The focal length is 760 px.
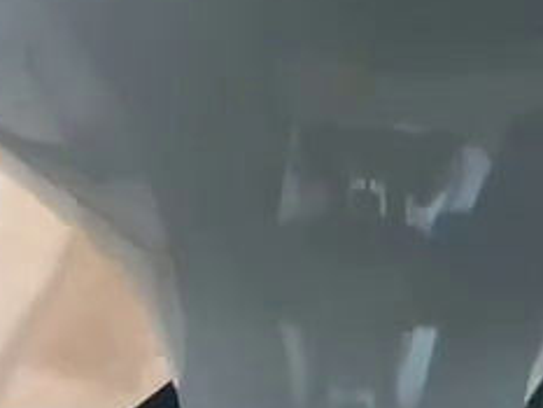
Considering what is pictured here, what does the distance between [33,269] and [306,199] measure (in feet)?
0.81

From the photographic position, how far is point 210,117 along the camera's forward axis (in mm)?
52

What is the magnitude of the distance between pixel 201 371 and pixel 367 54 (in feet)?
0.10

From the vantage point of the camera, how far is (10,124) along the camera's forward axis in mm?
56

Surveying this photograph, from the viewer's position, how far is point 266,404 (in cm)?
6.4

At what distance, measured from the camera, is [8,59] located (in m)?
0.05

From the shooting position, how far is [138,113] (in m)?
0.05

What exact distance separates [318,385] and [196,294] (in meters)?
0.01

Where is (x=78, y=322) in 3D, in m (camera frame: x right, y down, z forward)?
(-0.070, 0.043, 0.267)

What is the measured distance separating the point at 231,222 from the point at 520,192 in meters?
0.02

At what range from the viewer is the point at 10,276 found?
0.906 feet

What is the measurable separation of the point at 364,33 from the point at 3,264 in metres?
0.26

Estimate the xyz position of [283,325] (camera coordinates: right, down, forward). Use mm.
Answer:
(1, 10, 60)

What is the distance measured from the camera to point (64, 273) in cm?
28.7

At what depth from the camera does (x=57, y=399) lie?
0.770ft

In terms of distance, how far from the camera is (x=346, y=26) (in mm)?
49

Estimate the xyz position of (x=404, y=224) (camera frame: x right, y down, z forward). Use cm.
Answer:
(1.0, 0.2, 5.5)
